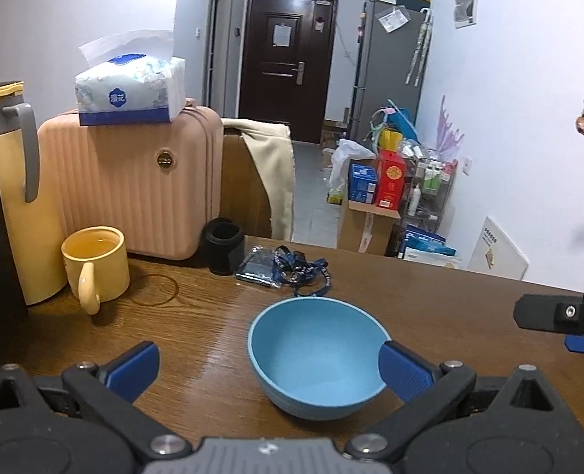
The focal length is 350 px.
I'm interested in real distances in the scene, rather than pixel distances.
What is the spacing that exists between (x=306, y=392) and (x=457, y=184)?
1.87 m

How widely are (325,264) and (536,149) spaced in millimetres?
1142

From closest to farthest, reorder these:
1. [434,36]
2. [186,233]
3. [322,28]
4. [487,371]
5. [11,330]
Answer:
[11,330], [487,371], [186,233], [434,36], [322,28]

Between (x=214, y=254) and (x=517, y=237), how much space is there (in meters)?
1.24

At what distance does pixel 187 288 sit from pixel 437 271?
18.10 inches

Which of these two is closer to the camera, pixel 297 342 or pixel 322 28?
pixel 297 342

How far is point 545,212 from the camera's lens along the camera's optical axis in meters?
1.01

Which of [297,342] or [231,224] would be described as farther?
[231,224]

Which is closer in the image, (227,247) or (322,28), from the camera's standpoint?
(227,247)

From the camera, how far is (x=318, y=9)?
12.926 feet

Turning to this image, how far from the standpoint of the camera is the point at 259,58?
14.220 feet

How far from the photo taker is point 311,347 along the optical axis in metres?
0.39

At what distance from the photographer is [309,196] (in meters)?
3.11

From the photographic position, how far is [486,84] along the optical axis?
1.51 meters

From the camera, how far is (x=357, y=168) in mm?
2092

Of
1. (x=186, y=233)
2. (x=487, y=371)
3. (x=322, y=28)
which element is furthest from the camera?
(x=322, y=28)

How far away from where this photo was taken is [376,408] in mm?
346

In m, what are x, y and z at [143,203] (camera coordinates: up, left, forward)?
(0.052, 0.223, 0.483)

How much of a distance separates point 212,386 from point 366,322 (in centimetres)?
18.7

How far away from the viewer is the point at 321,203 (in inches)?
116.70

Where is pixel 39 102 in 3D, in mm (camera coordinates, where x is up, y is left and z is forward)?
(1317, 2322, 2408)

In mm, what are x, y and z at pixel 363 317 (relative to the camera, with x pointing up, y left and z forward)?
(-90, -82, 377)

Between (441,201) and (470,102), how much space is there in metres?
0.65
